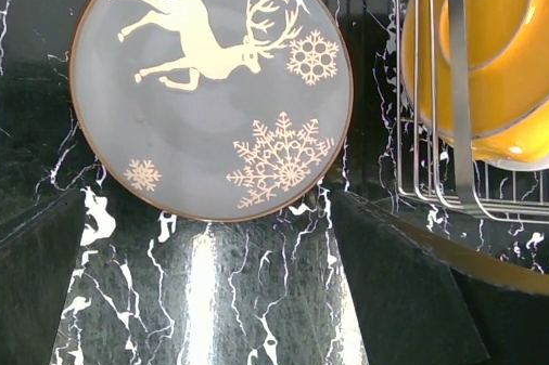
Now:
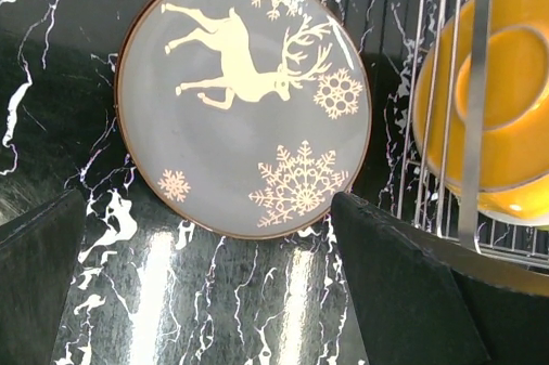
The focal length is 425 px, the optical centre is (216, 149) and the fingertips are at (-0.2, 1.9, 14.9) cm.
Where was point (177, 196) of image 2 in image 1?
[147, 186]
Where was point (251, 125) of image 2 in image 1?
[221, 103]
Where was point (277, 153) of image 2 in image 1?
[253, 129]
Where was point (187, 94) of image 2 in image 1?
[147, 80]
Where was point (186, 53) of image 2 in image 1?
[141, 38]
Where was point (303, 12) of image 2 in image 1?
out of view
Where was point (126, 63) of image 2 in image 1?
[77, 56]
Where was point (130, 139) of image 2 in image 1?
[90, 133]
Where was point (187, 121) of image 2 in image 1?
[150, 108]
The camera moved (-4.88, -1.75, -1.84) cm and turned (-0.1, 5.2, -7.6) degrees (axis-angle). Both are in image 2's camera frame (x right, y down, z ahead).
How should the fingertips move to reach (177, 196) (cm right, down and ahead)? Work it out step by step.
Same point in image 1: (147, 186)
Lens distortion: small
With the camera's turn undone = (147, 186) rotated by (0.1, -5.2, 7.6) degrees = (102, 174)
Disparity in x = 102 - 177 = -75 px
Pixels from centre = 102 - 216 = -114 px
Depth = (focal length × move right - pixels from centre × move ahead) / disparity = (425 × (-4.88) - (-114) × (-1.84)) / (-75) = (-2074 - 209.76) / (-75) = -2283.76 / (-75) = 30.5 cm
Right of the camera = (x - centre x) × depth / focal length = (177 - 216) × 30.5 / 425 = -2.8 cm
Down from the camera = (y - centre y) × depth / focal length = (196 - 149) × 30.5 / 425 = 3.4 cm
From the fingertips = (right, down, depth) - fingertips = (-2.8, 3.4, 30.5) - (-0.2, 1.9, 14.9) = (-2.6, 1.5, 15.6) cm
Is that point where the fingertips would close? no
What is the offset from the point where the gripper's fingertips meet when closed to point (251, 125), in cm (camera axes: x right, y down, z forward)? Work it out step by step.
Same point in image 1: (221, 103)
Lens distortion: small
With the camera's turn undone = (221, 103) rotated by (0.1, -5.2, 7.6) degrees = (189, 101)
Disparity in x = 189 - 251 = -62 px
Pixels from centre = 189 - 216 = -27 px
Depth = (focal length × move right - pixels from centre × move ahead) / disparity = (425 × (-4.88) - (-27) × (-1.84)) / (-62) = (-2074 - 49.68) / (-62) = -2123.68 / (-62) = 34.3 cm
Right of the camera = (x - centre x) × depth / focal length = (251 - 216) × 34.3 / 425 = 2.8 cm
Down from the camera = (y - centre y) × depth / focal length = (125 - 149) × 34.3 / 425 = -1.9 cm
From the fingertips = (right, down, depth) - fingertips = (2.8, -1.9, 34.3) - (-0.2, 1.9, 14.9) = (3.0, -3.8, 19.4) cm
Is that point where the fingertips would close? no
